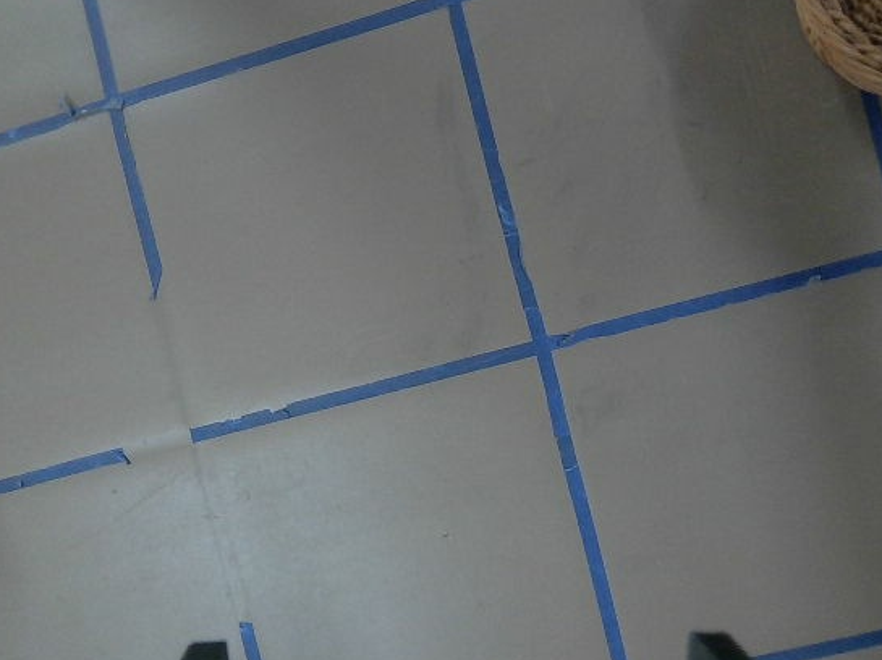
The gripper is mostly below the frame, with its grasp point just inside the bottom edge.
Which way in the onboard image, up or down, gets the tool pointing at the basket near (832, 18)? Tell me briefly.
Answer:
Looks like up.
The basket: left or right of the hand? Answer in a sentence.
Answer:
Pretty sure it's right.
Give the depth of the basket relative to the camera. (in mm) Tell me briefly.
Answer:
Roughly 404 millimetres.
